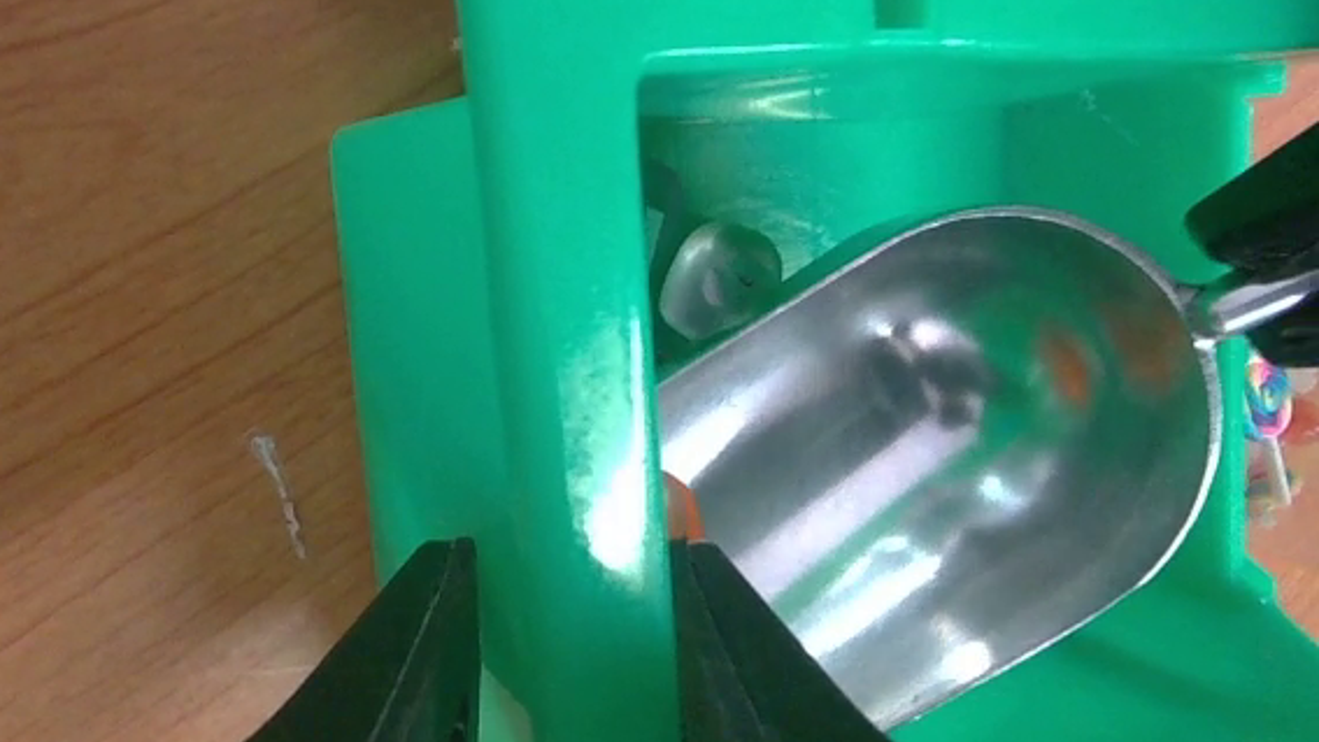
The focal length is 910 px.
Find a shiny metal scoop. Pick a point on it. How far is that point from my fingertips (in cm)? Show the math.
Where the fingertips would meet: pixel (572, 597), depth ≈ 9.5 cm
Shiny metal scoop: pixel (954, 450), depth ≈ 13.0 cm
Forward = object depth − fingertip depth = 13.0 − 9.5 = 3.5 cm
Right of the fingertips ≈ 5.5 cm
Down from the fingertips ≈ -0.9 cm
Straight-line distance = √(forward² + right² + down²) = √(3.5² + 5.5² + (-0.9)²) = 6.6 cm
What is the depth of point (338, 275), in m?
0.130
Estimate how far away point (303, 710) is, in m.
0.060
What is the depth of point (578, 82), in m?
0.066
